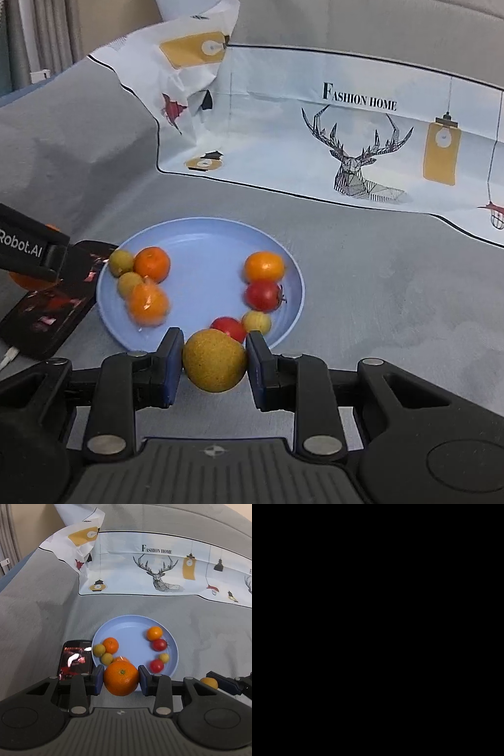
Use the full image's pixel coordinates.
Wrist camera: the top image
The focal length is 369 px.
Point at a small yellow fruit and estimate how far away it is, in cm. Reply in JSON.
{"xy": [258, 321], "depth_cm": 31.7}
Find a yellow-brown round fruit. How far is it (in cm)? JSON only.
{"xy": [215, 363], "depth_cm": 12.5}
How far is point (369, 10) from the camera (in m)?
0.46
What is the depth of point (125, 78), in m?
0.49
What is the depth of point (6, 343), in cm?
31.1
